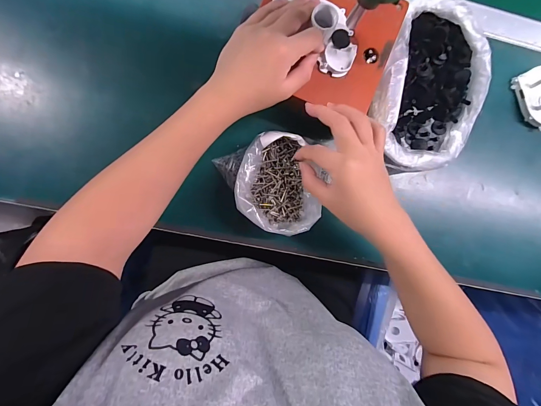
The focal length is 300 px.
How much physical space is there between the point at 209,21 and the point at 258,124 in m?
0.14

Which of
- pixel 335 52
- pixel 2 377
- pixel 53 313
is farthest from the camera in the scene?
pixel 335 52

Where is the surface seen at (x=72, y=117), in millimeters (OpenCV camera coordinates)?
(-241, -104, 368)

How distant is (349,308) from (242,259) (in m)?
0.24

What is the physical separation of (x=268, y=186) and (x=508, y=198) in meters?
0.35

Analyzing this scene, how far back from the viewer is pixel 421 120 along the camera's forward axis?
1.308 ft

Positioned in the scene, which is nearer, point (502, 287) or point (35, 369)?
point (35, 369)

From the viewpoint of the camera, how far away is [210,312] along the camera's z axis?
29.3 cm

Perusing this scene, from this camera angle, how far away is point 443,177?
0.41 m

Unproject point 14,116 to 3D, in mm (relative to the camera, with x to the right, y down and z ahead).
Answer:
(-304, -103, 359)

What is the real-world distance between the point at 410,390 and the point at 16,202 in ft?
1.57

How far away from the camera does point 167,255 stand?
0.57 metres

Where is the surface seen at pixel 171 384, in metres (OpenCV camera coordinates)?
(-0.074, 0.135, 0.226)

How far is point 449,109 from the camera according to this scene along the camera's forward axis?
0.39m

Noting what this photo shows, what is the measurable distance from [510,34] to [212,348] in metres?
0.55

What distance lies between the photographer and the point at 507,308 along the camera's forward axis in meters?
0.69

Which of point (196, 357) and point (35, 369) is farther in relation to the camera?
point (196, 357)

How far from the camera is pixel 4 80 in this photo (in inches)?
14.08

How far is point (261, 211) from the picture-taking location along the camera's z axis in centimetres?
33.8

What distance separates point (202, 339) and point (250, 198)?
0.15 m

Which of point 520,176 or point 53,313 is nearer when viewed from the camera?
point 53,313

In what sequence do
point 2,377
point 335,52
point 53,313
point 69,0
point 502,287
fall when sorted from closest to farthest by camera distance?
point 2,377
point 53,313
point 335,52
point 69,0
point 502,287

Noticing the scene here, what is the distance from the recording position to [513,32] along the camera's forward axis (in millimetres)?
408
